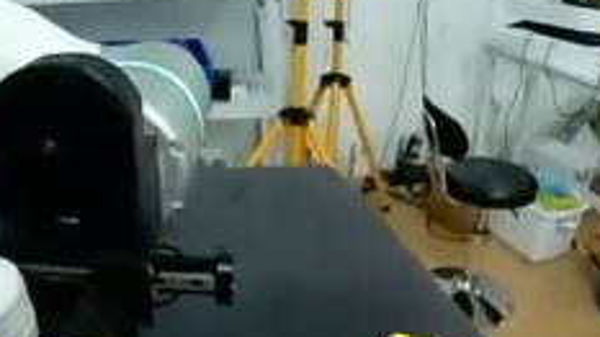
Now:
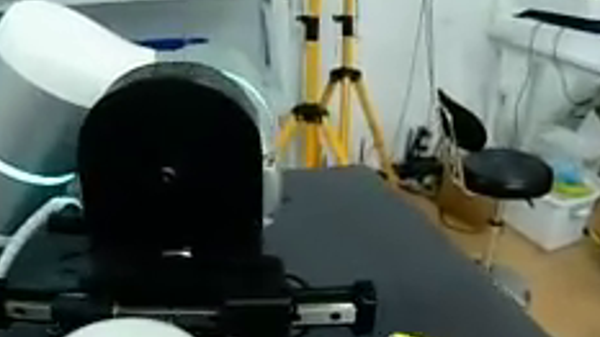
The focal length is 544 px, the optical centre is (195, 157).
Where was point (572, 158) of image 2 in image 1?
[563, 170]
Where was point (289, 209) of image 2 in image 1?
[241, 204]
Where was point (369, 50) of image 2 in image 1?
[360, 56]
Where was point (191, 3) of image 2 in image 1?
[183, 4]
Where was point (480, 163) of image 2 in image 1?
[464, 171]
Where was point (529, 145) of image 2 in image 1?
[519, 156]
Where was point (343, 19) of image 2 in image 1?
[334, 24]
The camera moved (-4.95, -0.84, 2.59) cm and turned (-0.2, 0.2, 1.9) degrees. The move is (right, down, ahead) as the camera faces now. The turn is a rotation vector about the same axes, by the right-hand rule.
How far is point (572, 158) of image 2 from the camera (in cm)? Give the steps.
In image 1: (563, 170)
Lens distortion: too large to triangulate
Estimated depth: about 218.6 cm
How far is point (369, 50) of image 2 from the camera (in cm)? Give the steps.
In image 1: (360, 56)
Lens distortion: too large to triangulate
Estimated depth: about 230.8 cm
